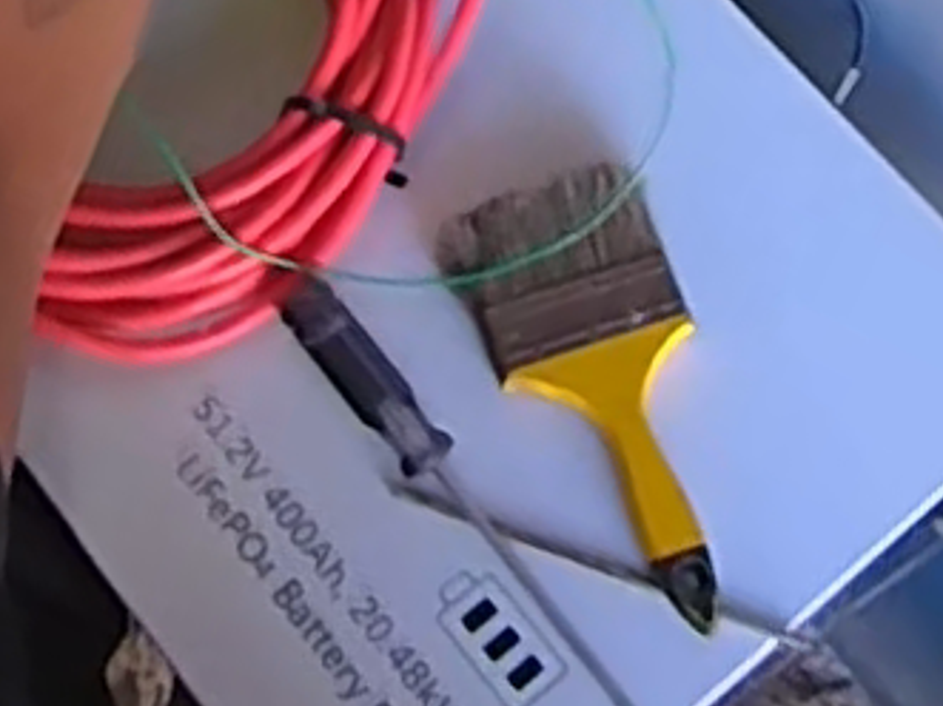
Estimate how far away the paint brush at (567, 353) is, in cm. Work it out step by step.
Opposite edges: (496, 195), (713, 629)
Physical size across the line of sight ≈ 22.3 cm
Size in pixels = √((713 - 496)² + (629 - 195)²) = 485 px
Focal length ≈ 1630 px
Depth = focal length · physical size / size in pixels = 1630 · 22.3 / 485 = 74.9 cm
